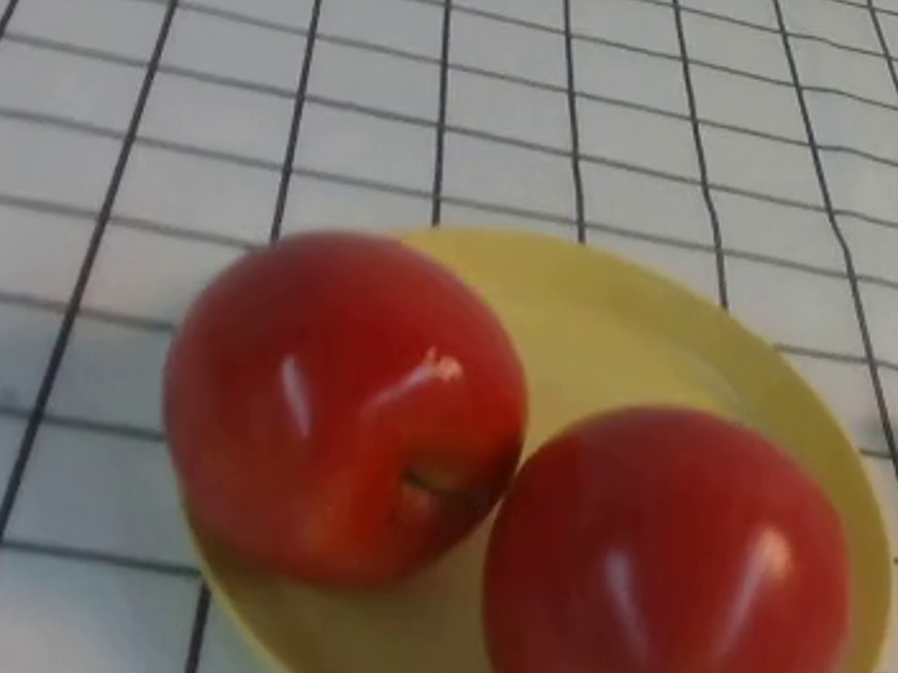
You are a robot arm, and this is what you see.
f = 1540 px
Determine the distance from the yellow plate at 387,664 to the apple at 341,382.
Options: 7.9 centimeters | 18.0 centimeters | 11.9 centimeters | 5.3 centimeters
7.9 centimeters
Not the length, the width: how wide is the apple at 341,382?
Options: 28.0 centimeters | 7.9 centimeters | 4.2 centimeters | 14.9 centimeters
7.9 centimeters
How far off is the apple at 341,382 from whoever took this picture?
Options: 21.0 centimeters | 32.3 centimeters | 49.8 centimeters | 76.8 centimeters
32.3 centimeters
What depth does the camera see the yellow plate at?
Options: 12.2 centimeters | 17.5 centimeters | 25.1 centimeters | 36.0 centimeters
36.0 centimeters
